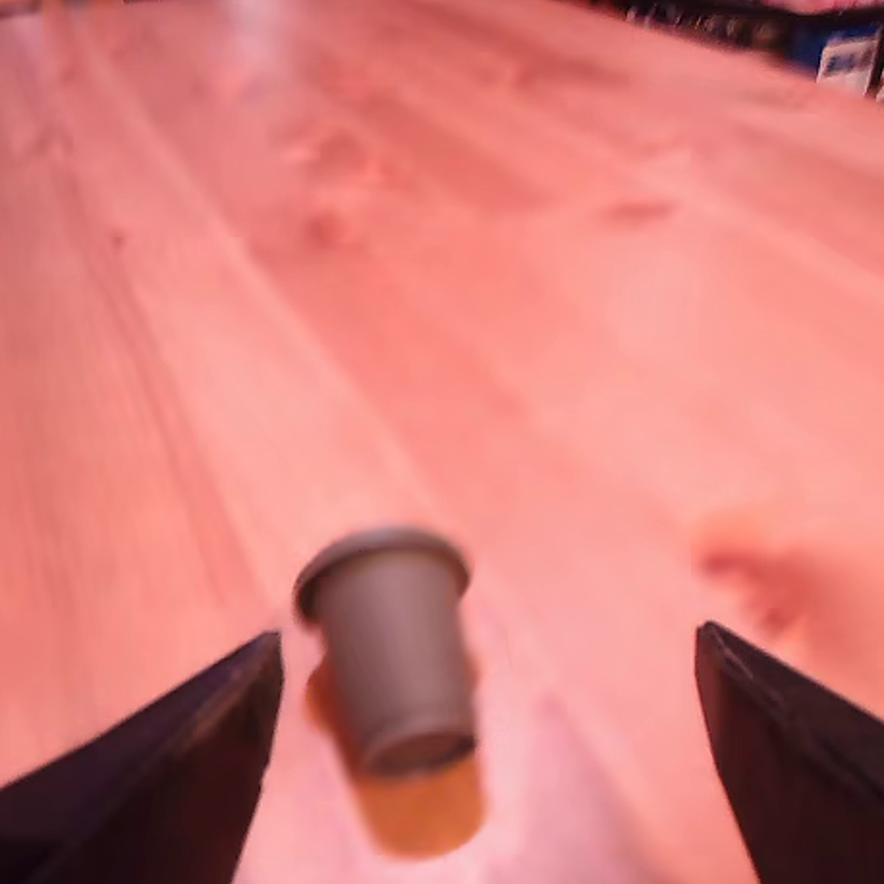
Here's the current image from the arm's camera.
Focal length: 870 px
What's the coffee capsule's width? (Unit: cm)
Just about 2.7 centimeters.

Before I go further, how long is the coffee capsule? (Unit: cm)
Looks like 4.4 centimeters.

